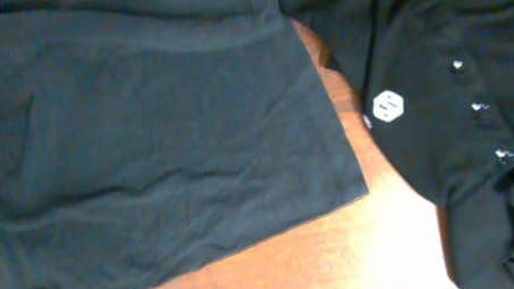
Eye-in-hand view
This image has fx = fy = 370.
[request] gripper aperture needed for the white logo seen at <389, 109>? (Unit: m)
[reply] 0.023
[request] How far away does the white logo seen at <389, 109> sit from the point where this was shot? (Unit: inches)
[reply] 12.0
